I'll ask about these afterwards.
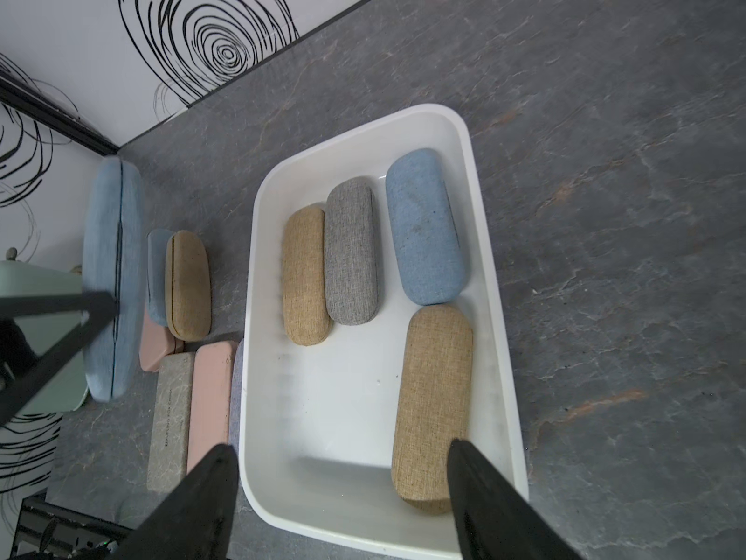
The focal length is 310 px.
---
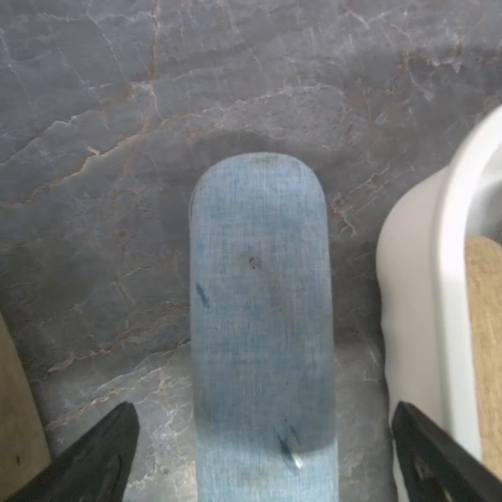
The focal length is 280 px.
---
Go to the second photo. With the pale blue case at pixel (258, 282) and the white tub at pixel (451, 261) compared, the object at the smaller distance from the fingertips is the pale blue case.
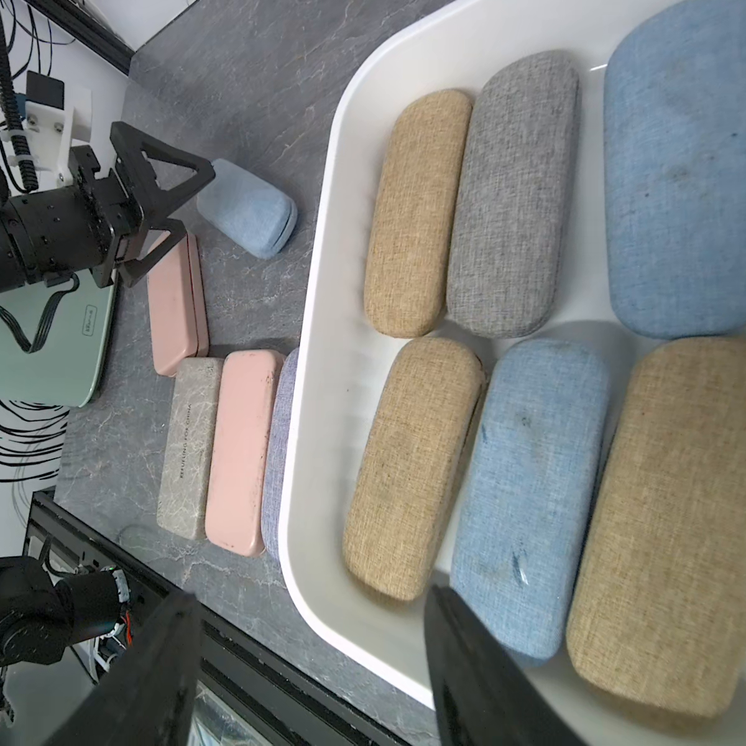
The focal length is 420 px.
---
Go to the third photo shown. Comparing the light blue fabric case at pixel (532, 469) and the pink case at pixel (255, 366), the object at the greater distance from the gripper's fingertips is the pink case.
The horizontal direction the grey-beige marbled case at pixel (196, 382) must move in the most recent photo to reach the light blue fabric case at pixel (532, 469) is right.
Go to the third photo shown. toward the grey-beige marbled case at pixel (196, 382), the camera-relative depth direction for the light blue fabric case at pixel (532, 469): farther
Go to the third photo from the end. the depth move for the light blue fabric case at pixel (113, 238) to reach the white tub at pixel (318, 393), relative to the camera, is farther
